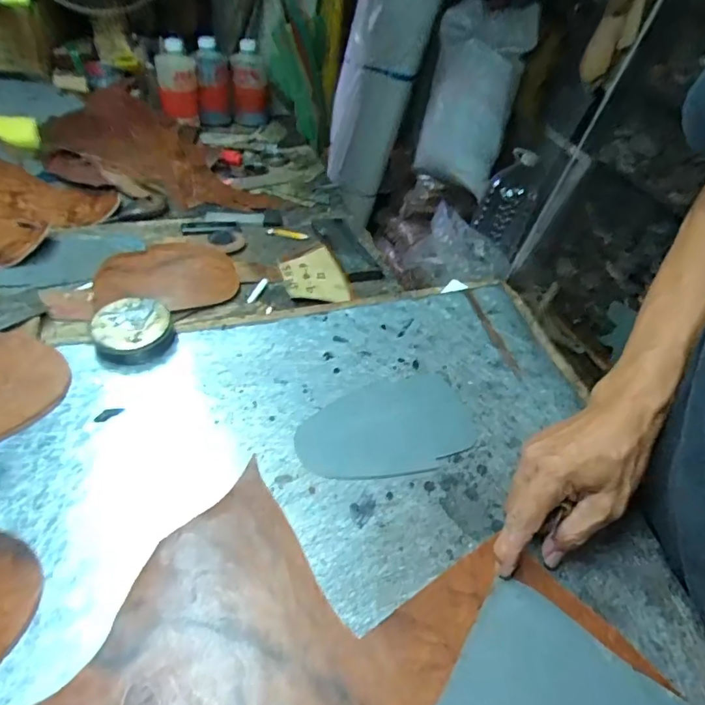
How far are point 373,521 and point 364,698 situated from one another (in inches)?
4.65

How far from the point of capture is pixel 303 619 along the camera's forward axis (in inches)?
13.27

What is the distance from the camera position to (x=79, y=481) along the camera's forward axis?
399 millimetres

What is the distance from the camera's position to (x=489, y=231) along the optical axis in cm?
178.1

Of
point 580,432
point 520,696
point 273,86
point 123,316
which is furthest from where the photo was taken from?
point 273,86

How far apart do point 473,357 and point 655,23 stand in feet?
4.447

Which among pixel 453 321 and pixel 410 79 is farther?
pixel 410 79

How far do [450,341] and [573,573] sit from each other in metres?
0.249

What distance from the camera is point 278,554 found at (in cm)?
36.7

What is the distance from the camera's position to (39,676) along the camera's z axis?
0.301 meters

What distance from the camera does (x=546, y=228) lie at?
1.733 meters

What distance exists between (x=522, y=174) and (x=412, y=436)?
5.189ft

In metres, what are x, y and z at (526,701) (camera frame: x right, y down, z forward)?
(0.110, 0.220, 0.314)

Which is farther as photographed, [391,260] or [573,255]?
[391,260]

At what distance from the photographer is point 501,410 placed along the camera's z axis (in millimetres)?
484

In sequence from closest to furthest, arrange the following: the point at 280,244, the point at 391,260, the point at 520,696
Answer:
the point at 520,696
the point at 280,244
the point at 391,260

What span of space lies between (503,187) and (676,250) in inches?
58.47

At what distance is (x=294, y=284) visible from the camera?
62.0cm

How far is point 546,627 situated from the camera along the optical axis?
35.2cm

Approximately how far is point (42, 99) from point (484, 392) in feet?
3.095

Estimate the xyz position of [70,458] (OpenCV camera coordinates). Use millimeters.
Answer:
(-234, 88, 413)

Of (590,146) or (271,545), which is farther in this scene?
(590,146)

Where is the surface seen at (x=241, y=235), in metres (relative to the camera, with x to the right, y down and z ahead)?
(-0.159, -0.167, 0.712)
